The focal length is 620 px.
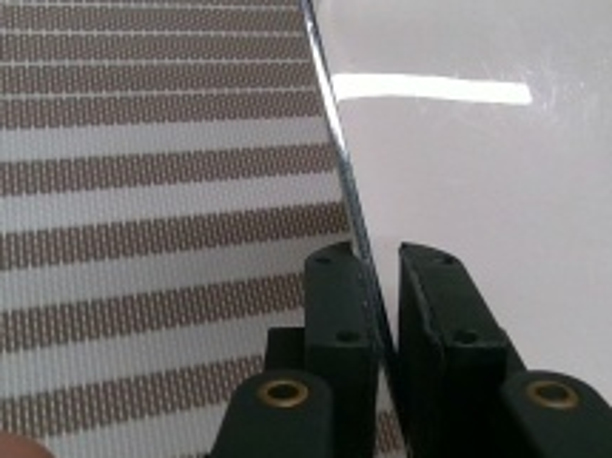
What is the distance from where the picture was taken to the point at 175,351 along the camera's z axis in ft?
0.546

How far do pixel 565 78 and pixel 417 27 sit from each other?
0.041 metres

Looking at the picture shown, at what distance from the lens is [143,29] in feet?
0.706

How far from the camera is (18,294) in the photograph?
6.43 inches

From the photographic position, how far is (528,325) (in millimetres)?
124

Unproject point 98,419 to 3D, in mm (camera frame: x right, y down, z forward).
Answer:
(-52, 48, 154)

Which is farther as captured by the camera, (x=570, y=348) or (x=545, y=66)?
(x=545, y=66)

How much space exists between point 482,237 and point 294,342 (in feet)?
0.192

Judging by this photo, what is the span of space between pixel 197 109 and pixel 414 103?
3.61 inches

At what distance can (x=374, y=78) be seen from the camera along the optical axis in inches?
5.35

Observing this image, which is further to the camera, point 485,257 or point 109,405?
point 109,405

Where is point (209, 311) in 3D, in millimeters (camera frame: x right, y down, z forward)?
(-27, 23, 174)

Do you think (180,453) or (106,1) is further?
(106,1)

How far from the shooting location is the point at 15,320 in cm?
16.0

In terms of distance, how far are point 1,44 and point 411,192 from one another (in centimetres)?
14.5

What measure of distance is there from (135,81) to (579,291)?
0.149 m

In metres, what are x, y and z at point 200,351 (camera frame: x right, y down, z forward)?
(-0.029, 0.034, 0.168)

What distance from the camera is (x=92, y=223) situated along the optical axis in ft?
0.583

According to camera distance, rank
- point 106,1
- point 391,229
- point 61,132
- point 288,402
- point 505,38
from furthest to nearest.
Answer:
point 106,1 → point 61,132 → point 505,38 → point 391,229 → point 288,402

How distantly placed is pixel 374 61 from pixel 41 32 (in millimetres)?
122

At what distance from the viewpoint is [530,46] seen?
0.507ft

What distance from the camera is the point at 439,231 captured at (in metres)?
0.124

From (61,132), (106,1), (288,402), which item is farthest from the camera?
(106,1)
